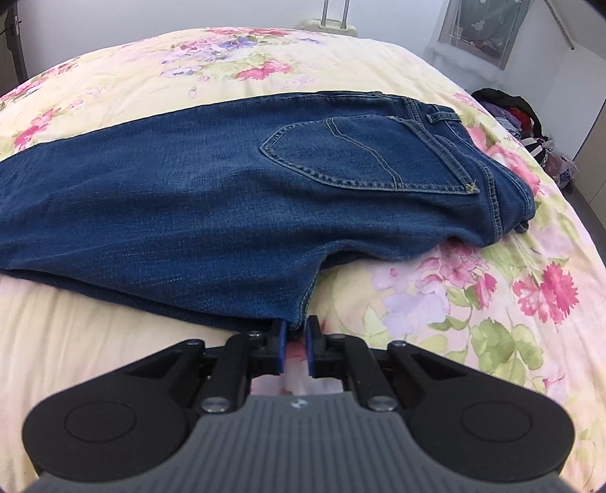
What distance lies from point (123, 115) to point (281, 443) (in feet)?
1.389

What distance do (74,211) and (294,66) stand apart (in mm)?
439

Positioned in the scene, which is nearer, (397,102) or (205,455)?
(205,455)

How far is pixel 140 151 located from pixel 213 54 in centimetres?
40.7

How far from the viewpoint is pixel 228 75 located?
1.285 ft

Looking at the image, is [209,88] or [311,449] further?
[209,88]

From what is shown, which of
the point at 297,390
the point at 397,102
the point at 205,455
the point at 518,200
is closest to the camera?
the point at 205,455

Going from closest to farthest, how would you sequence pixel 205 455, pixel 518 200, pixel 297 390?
pixel 205 455, pixel 297 390, pixel 518 200

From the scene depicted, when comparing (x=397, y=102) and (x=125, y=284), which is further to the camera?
(x=397, y=102)

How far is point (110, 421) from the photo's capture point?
4.3 cm

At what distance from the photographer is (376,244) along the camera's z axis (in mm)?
191

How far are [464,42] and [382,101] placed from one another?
2.364 metres

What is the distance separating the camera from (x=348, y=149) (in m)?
0.243

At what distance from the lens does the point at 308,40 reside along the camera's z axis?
61.4 centimetres

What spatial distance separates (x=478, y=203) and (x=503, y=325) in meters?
0.109

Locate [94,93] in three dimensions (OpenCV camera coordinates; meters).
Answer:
(-0.385, -0.302, 0.361)

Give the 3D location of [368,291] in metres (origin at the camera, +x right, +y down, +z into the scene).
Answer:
(0.045, 0.024, 0.179)

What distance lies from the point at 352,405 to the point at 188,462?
0.036 meters

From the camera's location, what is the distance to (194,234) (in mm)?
154

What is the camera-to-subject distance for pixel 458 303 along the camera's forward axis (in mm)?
182

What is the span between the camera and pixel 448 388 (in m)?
0.057

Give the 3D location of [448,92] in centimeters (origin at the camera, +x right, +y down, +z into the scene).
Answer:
(30.9, -33.4, 45.9)

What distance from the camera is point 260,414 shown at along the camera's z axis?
5.3 cm
